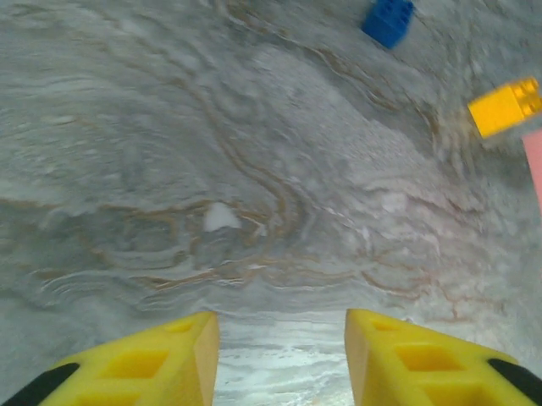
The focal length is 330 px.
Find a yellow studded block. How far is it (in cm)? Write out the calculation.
Pixel: (512, 103)
Edges: (499, 87), (516, 124)
Size in the image = sqrt((516 - 499)^2 + (124 - 87)^2) = 41 px
True size ≈ 3.4 cm
Depth = focal length * true size / size in the image = 330 * 3.4 / 41 = 27.4 cm
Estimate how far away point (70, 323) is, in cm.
16.9
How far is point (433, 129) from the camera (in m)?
0.28
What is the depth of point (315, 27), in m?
0.26
